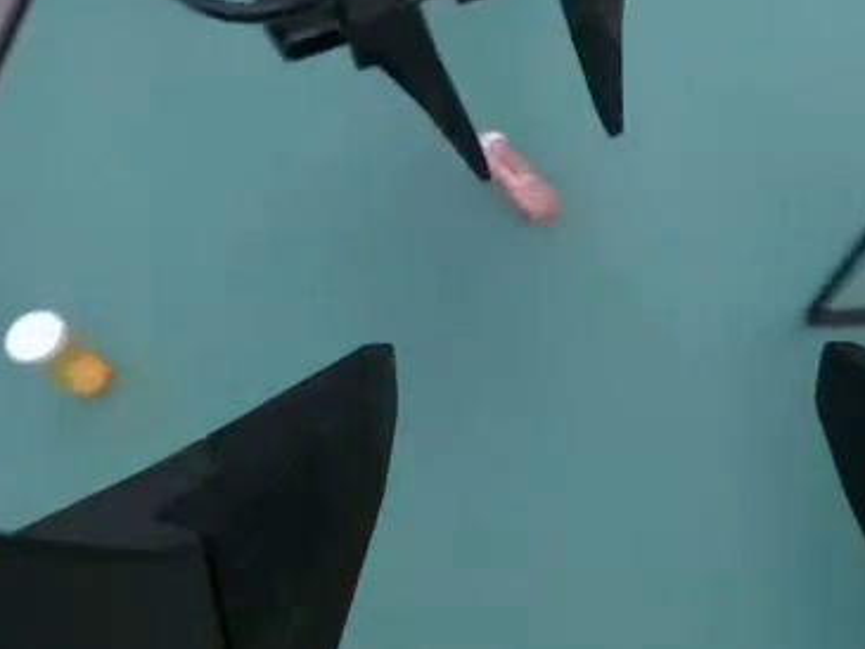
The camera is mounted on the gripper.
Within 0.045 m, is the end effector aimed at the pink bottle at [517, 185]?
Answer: No
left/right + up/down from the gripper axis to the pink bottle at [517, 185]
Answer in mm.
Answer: Left: 20 mm, down: 81 mm
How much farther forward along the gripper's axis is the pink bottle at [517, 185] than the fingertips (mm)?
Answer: 364 mm
